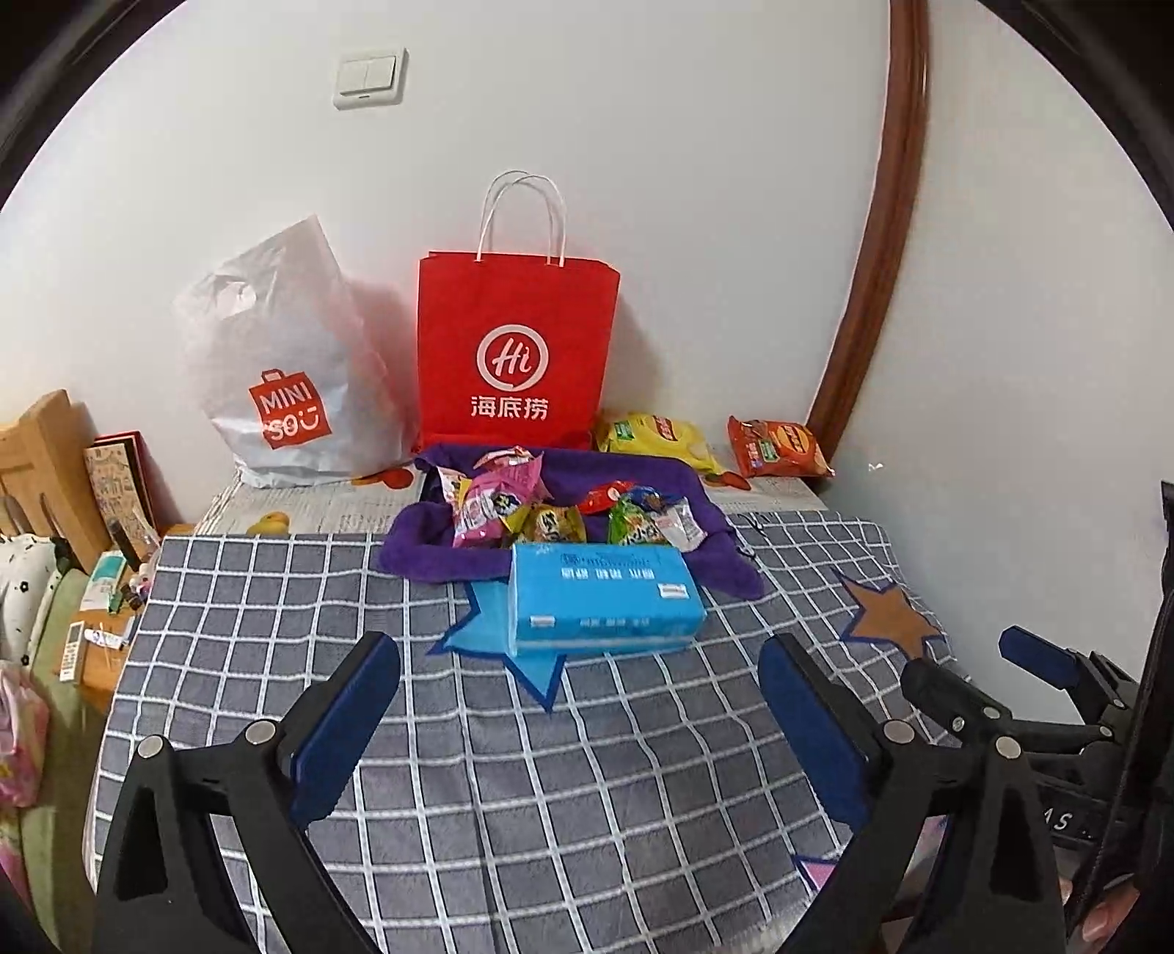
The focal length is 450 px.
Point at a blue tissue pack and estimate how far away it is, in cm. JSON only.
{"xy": [602, 599], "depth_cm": 34.8}
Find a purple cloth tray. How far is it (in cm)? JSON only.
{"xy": [709, 507], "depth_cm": 51.4}
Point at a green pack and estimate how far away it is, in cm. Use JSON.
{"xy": [635, 525], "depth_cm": 45.4}
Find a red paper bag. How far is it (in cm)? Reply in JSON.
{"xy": [518, 353], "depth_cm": 50.5}
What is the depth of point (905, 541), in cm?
59.4
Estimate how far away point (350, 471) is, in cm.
51.3
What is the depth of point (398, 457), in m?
0.555
